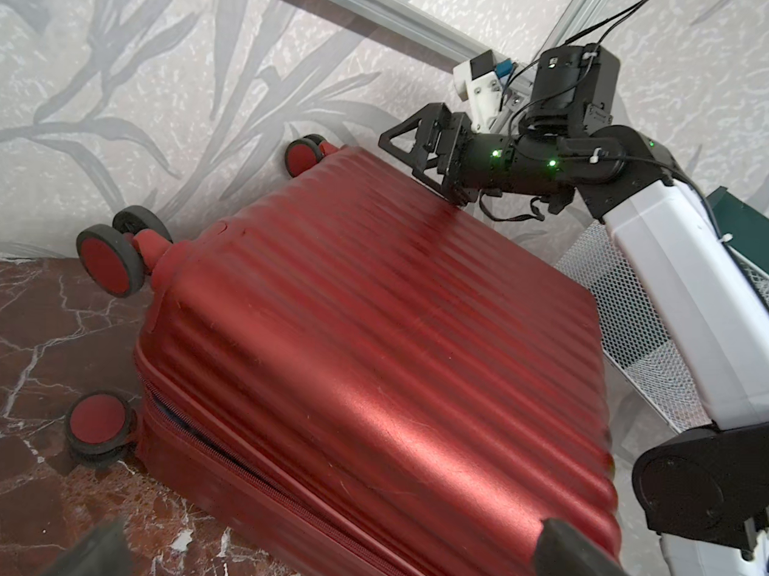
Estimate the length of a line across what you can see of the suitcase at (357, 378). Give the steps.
Real span ≈ 38.9 cm
Endpoints: (156, 251), (619, 543)
Apparent span = √((619 − 156)² + (543 − 251)²) = 547 px
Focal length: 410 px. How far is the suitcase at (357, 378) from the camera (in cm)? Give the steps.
Distance from the camera = focal length × real span / apparent span = 410 × 38.9 / 547 = 29.2 cm
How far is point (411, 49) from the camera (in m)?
0.585
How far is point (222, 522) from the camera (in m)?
0.395
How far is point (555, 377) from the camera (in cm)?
37.7
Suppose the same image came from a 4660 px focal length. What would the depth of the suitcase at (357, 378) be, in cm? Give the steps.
Distance from the camera = focal length × real span / apparent span = 4660 × 38.9 / 547 = 331.4 cm
